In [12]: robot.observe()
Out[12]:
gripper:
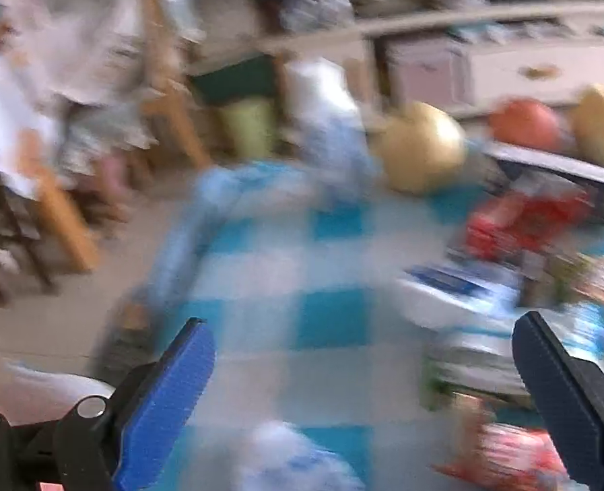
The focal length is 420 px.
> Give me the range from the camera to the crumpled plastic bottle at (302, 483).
About 7.1 inches.
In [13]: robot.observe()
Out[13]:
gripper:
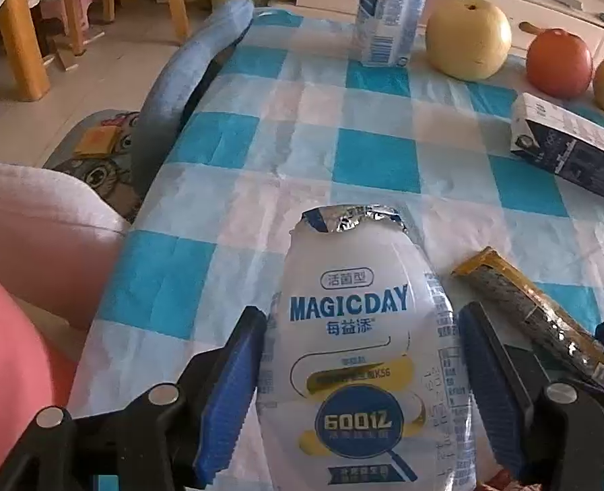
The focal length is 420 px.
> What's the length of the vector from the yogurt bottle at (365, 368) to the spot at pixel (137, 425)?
About 2.3 inches.
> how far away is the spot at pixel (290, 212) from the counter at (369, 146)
About 3.2 inches.
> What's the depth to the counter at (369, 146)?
About 10.6 inches.
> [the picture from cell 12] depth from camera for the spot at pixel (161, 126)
About 52.5 inches.
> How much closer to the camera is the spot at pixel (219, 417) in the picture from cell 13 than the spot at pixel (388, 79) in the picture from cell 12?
46.6 inches.
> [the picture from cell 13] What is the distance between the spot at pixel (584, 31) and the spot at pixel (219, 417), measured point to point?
About 63.5 inches.
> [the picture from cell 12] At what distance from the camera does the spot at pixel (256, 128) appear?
About 57.3 inches.
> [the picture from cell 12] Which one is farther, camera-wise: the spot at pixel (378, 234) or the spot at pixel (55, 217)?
The spot at pixel (55, 217).
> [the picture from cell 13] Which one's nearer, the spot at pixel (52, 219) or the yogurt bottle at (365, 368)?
The yogurt bottle at (365, 368).
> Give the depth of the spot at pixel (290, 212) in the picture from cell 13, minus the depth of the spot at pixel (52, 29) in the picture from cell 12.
-29.0 inches.
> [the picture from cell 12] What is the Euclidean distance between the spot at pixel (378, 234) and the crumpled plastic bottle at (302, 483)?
About 8.6 inches.
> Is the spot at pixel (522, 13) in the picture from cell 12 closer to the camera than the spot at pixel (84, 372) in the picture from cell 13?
No.
